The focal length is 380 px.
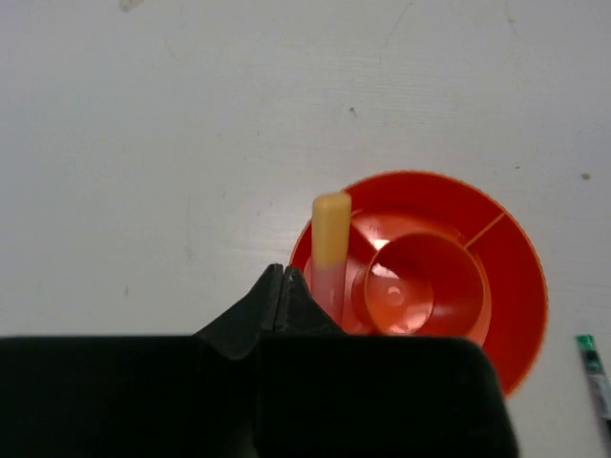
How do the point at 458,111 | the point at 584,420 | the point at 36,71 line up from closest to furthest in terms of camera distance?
the point at 584,420 → the point at 458,111 → the point at 36,71

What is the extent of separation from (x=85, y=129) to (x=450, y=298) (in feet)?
1.169

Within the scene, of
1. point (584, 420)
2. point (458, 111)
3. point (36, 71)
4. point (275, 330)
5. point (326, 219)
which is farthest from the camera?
point (36, 71)

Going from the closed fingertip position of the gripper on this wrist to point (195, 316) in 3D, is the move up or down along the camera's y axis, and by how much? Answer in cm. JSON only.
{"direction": "down", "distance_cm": 5.4}

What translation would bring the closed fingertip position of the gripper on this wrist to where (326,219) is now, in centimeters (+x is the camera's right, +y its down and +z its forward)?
(1.9, -2.3, 2.3)

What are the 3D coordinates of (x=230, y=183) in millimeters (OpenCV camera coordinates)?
(-61, -44, 337)

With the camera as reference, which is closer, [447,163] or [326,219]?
[326,219]

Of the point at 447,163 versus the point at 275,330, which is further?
the point at 447,163

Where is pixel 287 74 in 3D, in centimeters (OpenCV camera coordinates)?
(-1.0, -15.0, 35.5)

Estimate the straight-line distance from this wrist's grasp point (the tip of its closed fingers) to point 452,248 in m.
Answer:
0.103

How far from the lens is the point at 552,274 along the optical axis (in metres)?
0.301

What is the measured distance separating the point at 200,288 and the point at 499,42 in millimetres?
354

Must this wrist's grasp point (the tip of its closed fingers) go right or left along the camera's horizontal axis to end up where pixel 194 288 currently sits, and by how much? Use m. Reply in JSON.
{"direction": "left", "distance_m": 0.084}

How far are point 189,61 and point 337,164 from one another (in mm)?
181

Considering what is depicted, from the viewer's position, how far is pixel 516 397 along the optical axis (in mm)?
284

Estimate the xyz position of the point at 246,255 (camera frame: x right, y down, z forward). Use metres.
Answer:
(-0.044, 0.019, 0.323)

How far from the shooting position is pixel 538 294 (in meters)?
0.215

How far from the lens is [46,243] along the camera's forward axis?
13.33 inches

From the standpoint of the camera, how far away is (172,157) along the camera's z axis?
347mm

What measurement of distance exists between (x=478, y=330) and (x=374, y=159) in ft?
0.536

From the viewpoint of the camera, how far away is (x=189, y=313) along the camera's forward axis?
31.7cm

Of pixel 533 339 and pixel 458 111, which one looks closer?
pixel 533 339

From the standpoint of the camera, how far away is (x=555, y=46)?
1.116 ft

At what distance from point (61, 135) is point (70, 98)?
3.9 cm

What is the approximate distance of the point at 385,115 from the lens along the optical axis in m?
0.339

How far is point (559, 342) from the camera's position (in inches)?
11.42

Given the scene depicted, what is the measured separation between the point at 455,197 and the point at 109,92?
33.5cm
